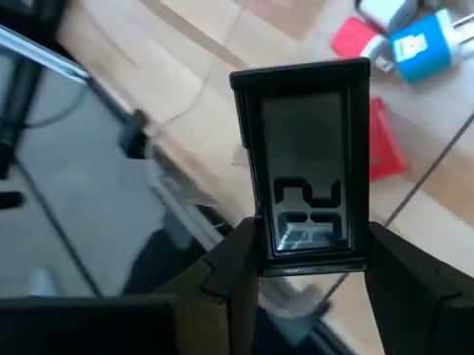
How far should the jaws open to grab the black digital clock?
~3.4 cm
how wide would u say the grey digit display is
~2.3 cm
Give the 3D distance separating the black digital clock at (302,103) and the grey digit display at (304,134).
~0.9 cm
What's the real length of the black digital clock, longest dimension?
~6.2 cm
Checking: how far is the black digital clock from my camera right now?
~9.0 cm
